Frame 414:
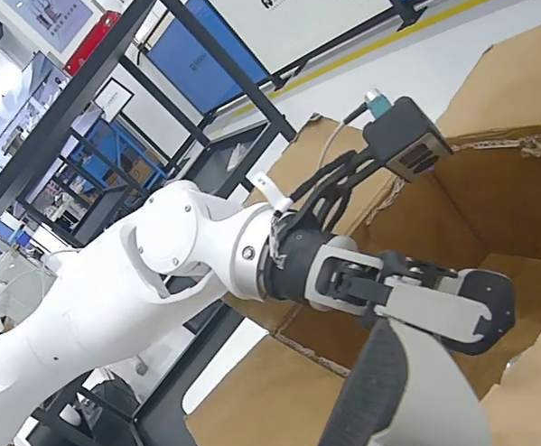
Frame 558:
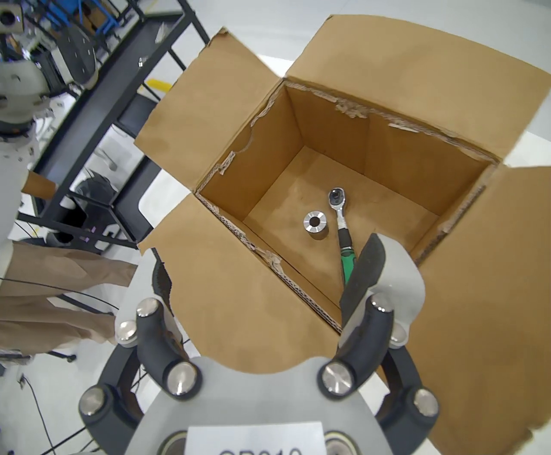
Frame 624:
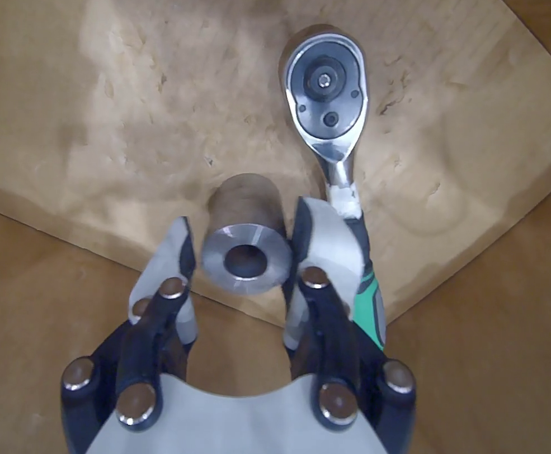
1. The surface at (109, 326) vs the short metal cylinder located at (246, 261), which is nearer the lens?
short metal cylinder located at (246, 261)
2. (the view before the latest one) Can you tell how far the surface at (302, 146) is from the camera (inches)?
18.3
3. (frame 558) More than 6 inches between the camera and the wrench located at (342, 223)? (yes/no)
Yes
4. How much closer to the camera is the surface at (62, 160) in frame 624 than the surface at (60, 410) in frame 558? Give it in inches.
43.0
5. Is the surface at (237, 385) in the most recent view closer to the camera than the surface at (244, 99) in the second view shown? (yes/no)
Yes
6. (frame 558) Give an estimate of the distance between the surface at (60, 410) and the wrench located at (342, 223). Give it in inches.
81.3
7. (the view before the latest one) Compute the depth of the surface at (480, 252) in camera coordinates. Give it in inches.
7.7
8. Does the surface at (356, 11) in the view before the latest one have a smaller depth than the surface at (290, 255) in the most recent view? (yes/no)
No
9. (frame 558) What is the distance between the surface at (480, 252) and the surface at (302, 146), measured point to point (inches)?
14.5
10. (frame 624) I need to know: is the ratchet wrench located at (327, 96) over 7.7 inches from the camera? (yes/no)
No
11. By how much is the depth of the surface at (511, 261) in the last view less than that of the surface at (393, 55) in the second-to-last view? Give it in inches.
3.1
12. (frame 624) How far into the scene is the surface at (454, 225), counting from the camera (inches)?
6.7
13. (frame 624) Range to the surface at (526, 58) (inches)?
4.7
